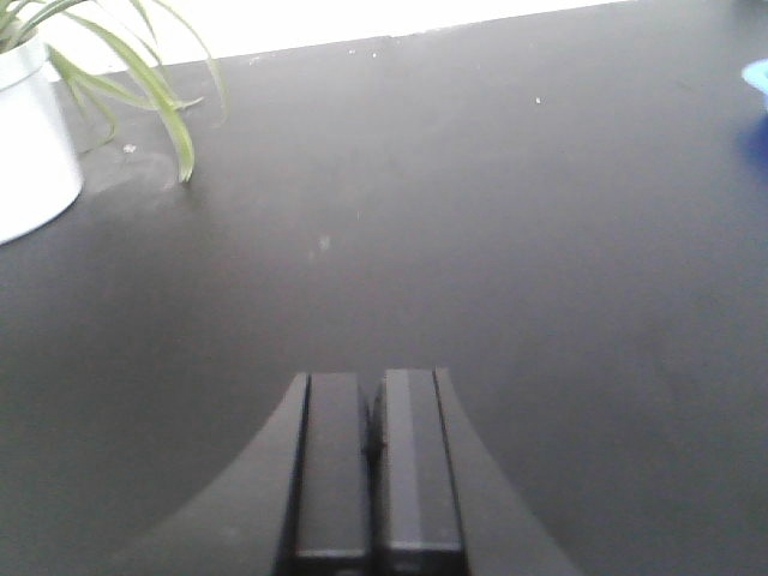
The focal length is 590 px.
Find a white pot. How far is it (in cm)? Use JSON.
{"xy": [41, 179], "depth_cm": 47.0}
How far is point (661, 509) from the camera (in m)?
0.225
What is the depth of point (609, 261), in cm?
34.8
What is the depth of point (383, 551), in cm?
7.7
